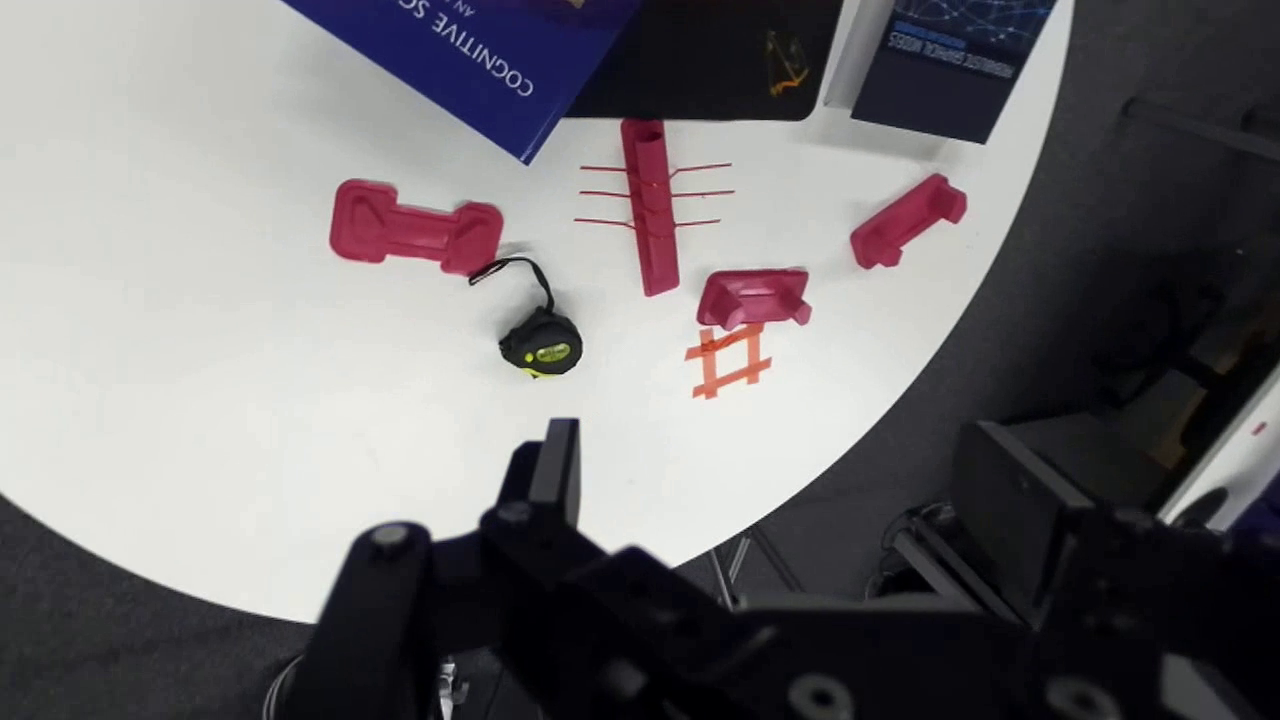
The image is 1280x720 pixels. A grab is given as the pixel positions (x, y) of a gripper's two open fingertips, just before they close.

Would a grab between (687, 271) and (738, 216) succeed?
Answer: No

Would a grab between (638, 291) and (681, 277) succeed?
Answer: No

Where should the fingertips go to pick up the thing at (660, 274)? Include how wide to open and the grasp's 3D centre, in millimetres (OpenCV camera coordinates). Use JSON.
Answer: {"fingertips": [[625, 222], [677, 203]], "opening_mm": 58, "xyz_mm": [22, -148, 694]}

